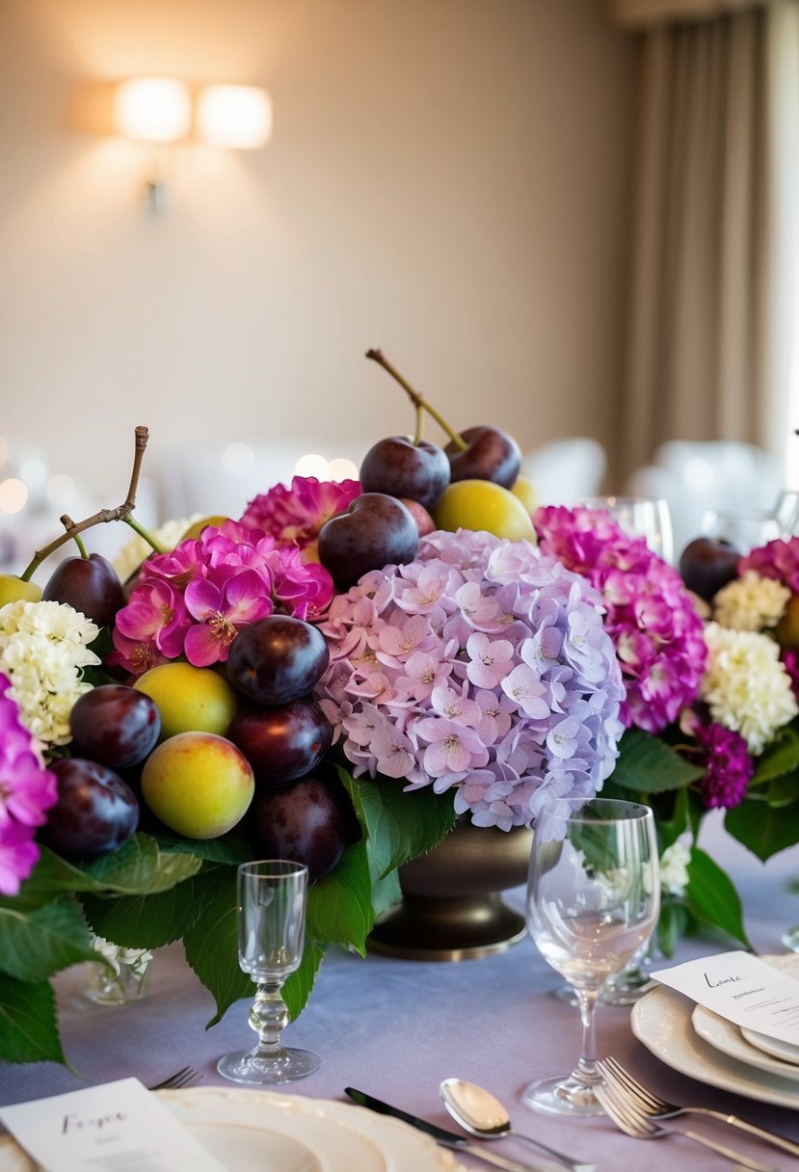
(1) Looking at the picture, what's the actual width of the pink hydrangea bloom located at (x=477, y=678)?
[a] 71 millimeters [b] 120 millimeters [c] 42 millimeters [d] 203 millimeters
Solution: [d]
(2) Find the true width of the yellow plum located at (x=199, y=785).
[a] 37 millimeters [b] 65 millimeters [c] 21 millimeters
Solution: [b]
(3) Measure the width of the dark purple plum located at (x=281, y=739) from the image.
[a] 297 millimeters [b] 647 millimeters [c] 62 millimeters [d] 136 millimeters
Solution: [c]
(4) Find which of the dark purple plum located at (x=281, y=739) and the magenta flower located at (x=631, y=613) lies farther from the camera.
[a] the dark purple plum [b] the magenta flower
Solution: [b]
